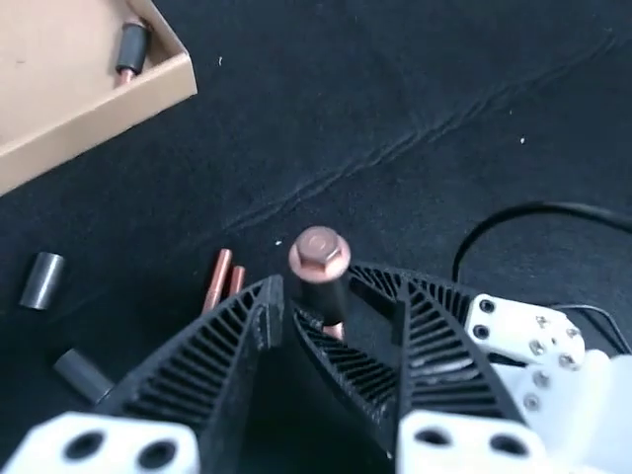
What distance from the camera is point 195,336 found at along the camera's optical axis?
10.2 centimetres

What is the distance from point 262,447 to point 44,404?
0.126m

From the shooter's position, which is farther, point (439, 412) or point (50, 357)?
point (50, 357)

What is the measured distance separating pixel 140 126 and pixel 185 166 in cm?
4.0

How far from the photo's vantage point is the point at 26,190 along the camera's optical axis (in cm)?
28.8

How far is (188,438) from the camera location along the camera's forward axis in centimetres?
7.1

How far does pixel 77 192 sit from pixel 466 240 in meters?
0.258

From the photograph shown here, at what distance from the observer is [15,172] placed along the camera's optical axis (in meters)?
0.275

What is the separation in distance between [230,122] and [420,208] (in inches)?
5.67

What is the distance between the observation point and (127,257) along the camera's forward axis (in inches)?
11.30

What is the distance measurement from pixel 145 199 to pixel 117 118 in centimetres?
5.4

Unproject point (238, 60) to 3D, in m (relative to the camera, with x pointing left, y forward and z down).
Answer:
(0.049, 0.323, -0.122)

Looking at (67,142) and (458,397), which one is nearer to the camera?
(458,397)

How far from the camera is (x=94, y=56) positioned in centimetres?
31.3

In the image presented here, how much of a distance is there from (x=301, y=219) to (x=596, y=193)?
0.218 meters

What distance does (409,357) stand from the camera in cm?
9.6

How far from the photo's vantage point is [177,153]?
1.001 ft

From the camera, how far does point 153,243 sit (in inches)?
11.46

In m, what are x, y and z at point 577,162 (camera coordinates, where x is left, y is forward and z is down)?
(-0.199, 0.333, -0.050)

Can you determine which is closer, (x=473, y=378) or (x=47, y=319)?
(x=473, y=378)

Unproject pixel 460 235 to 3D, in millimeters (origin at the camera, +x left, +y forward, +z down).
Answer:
(-104, 304, 3)
